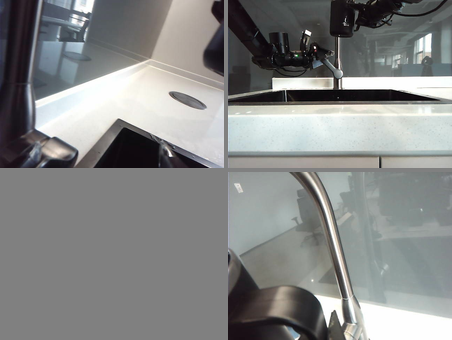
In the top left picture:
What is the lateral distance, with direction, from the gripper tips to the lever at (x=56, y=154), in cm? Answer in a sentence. I need to move sideways to line up with the lever at (x=56, y=154), and the move is 4.4 cm left.
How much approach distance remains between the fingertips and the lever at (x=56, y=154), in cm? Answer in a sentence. Along the tool axis, the lever at (x=56, y=154) sits beyond the tool tip by 3.0 cm.
